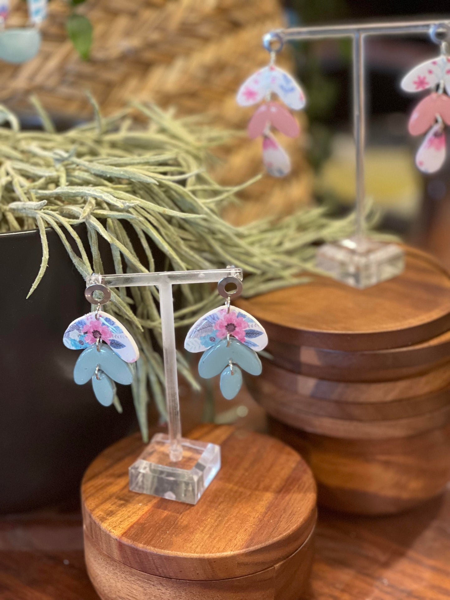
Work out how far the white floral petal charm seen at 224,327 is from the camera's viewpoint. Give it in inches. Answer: 15.4 in.
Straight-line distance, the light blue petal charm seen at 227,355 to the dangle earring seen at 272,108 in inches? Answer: 5.5 in.
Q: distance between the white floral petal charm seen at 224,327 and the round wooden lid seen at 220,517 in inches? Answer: 3.1 in.
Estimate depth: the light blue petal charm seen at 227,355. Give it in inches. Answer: 15.5 in.
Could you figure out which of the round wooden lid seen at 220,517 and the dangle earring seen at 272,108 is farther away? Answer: The dangle earring.
